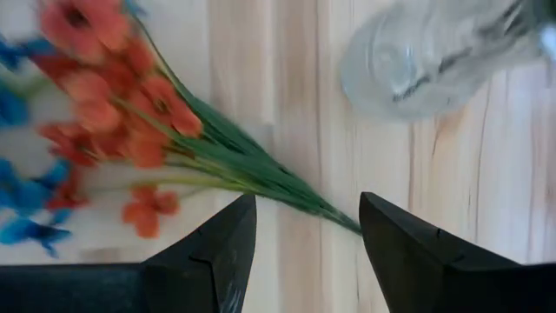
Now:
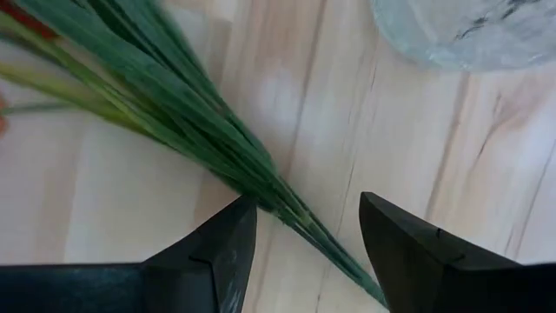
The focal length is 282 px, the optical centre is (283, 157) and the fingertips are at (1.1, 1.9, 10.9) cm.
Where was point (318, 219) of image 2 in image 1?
[343, 213]
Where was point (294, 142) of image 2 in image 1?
[320, 171]
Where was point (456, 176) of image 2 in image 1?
[422, 167]
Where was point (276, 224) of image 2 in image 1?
[322, 220]
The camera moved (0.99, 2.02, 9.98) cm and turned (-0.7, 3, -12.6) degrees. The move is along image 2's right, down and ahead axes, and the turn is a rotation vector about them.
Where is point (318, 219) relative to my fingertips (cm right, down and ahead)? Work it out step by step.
Match in image 1: (343, 213)
Lens distortion: small
With the camera's turn undone = (343, 213) rotated by (0.7, -3, 12.6) degrees = (315, 219)
Disparity in x = 315 - 318 = -3 px, too small to triangulate
Depth by eye ~ 13.3 cm
Right of the camera = (x - centre x) * depth / focal length = (318 - 283) * 13.3 / 282 = 1.7 cm
Down from the camera = (y - centre y) * depth / focal length = (219 - 157) * 13.3 / 282 = 2.9 cm
From the fingertips = (right, down, depth) - fingertips = (1.7, 2.9, 13.3) - (1.1, 1.9, 10.9) = (0.6, 1.0, 2.4) cm
Would the fingertips close on that exact spot? no
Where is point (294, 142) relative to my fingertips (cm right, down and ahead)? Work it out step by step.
Match in image 1: (320, 171)
Lens distortion: small
With the camera's turn undone = (320, 171) rotated by (0.7, -3, 12.6) degrees = (302, 174)
Disparity in y = 174 - 142 = 32 px
Pixels from centre = 174 - 157 = 17 px
Depth = (focal length * move down - pixels from centre * move ahead) / disparity = (282 * 2.02 - 17 * 9.98) / 32 = (569.64 - 169.66) / 32 = 399.98 / 32 = 12.5 cm
Right of the camera = (x - centre x) * depth / focal length = (294 - 283) * 12.5 / 282 = 0.5 cm
Down from the camera = (y - centre y) * depth / focal length = (142 - 157) * 12.5 / 282 = -0.7 cm
From the fingertips = (right, down, depth) - fingertips = (0.5, -0.7, 12.5) - (1.1, 1.9, 10.9) = (-0.6, -2.6, 1.6) cm
Would the fingertips close on that exact spot? no
